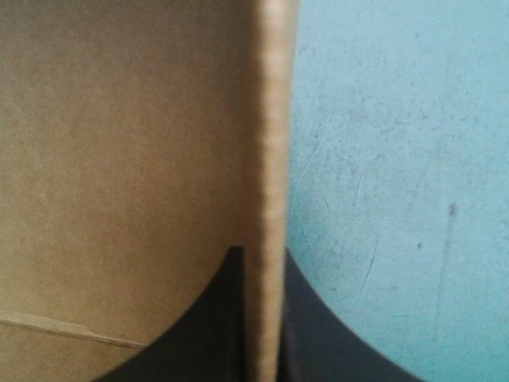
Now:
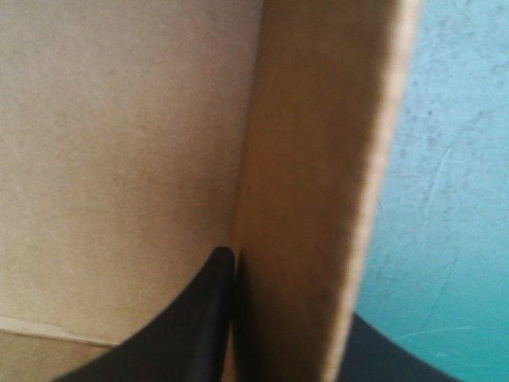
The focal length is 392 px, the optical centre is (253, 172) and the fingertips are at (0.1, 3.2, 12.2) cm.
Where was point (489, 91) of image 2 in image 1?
[381, 144]
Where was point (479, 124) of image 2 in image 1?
[378, 161]
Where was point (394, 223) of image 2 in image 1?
[337, 219]
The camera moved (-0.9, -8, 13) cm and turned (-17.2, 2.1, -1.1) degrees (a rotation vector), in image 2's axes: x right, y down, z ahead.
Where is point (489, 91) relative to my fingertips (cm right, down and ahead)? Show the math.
Match in image 1: (381, 144)
Lens distortion: small
Corrected for the turn = (381, 144) rotated by (17.2, -2.1, 1.1) degrees = (375, 23)
Parallax in x = 375 − 489 = -114 px
Pixels from centre = 375 − 253 = 122 px
Depth = (focal length × move right − pixels from centre × move ahead) / parallax = (392 × (-0.9) − 122 × 13) / (-114) = (-352.8 − 1586) / (-114) = -1938.8 / (-114) = 17.0 cm
Right of the camera = (x − centre x) × depth / focal length = (489 − 253) × 17.0 / 392 = 10.2 cm
Down from the camera = (y − centre y) × depth / focal length = (91 − 172) × 17.0 / 392 = -3.5 cm
From the fingertips = (right, down, depth) − fingertips = (10.2, -3.5, 17.0) − (0.1, 3.2, 12.2) = (10.1, -6.7, 4.8) cm
Between the fingers? no
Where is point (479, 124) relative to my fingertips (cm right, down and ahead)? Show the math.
Match in image 1: (378, 161)
Lens distortion: small
Corrected for the turn = (378, 161) rotated by (17.2, -2.1, 1.1) degrees = (370, 42)
Parallax in x = 370 − 479 = -109 px
Pixels from centre = 370 − 253 = 117 px
Depth = (focal length × move right − pixels from centre × move ahead) / parallax = (392 × (-0.9) − 117 × 13) / (-109) = (-352.8 − 1521) / (-109) = -1873.8 / (-109) = 17.2 cm
Right of the camera = (x − centre x) × depth / focal length = (479 − 253) × 17.2 / 392 = 9.9 cm
Down from the camera = (y − centre y) × depth / focal length = (124 − 172) × 17.2 / 392 = -2.1 cm
From the fingertips = (right, down, depth) − fingertips = (9.9, -2.1, 17.2) − (0.1, 3.2, 12.2) = (9.8, -5.3, 5.0) cm
Between the fingers? no
